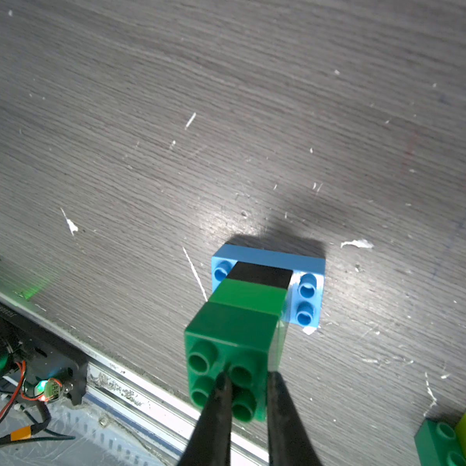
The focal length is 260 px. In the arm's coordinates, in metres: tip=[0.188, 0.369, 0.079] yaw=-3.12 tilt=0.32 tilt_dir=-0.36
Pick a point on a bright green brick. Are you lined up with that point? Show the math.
Bright green brick: at (261, 298)
Where the gripper would land: (256, 383)
Gap right in the picture ≈ -0.006 m
Gap up in the picture ≈ 0.018 m
Picture right, in the arm's axes = (cos(yaw), sin(yaw)) = (cos(-3.12), sin(-3.12)) = (-1.000, -0.022)
Picture up, in the arm's axes = (-sin(yaw), cos(yaw)) = (0.022, -1.000)
Move = gap right × picture right + gap up × picture up = -0.006 × (-1.000, -0.022) + 0.018 × (0.022, -1.000) = (0.006, -0.018) m
Target = tip + move = (0.188, 0.369) + (0.006, -0.018) = (0.194, 0.351) m
Distance to move = √(0.006² + (-0.018)²) = 0.019 m
Lined up (within 0.02 m)? 0.019 < 0.02, so yes
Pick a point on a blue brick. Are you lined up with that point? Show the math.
Blue brick: at (308, 267)
Where the gripper would land: (256, 383)
Gap right in the picture ≈ 0.010 m
Gap up in the picture ≈ 0.018 m
Picture right, in the arm's axes = (cos(yaw), sin(yaw)) = (cos(-3.12), sin(-3.12)) = (-1.000, -0.022)
Picture up, in the arm's axes = (-sin(yaw), cos(yaw)) = (0.022, -1.000)
Move = gap right × picture right + gap up × picture up = 0.010 × (-1.000, -0.022) + 0.018 × (0.022, -1.000) = (-0.010, -0.018) m
Target = tip + move = (0.188, 0.369) + (-0.010, -0.018) = (0.178, 0.351) m
Distance to move = √((-0.010)² + (-0.018)²) = 0.021 m
Lined up (within 0.02 m)? 0.021 ≥ 0.02, so no
